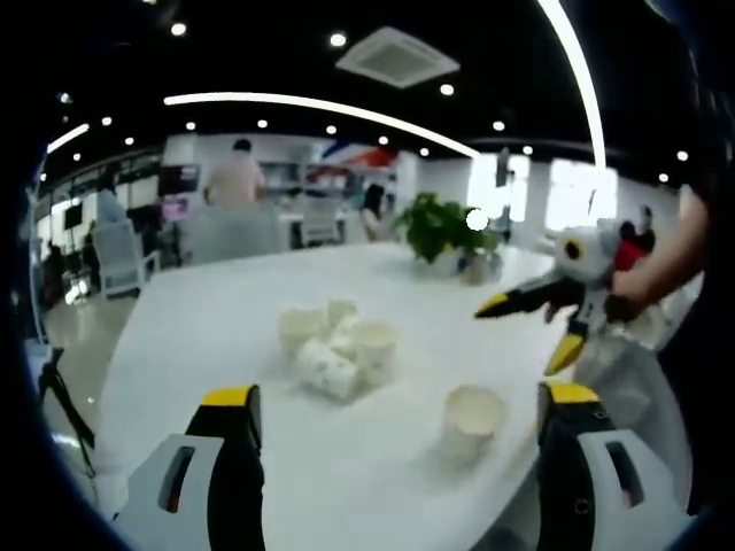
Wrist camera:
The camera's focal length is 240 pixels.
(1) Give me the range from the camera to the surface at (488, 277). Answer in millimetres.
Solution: 868 millimetres.
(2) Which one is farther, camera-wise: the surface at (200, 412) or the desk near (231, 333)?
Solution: The desk near (231, 333), I'd say.
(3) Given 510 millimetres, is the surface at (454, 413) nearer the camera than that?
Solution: yes
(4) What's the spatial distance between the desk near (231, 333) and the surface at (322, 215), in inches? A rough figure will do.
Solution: About 110 inches apart.
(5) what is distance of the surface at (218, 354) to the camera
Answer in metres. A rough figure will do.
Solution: Roughly 0.36 metres.
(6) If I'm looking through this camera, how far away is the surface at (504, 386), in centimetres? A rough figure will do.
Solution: Its depth is about 35 centimetres.
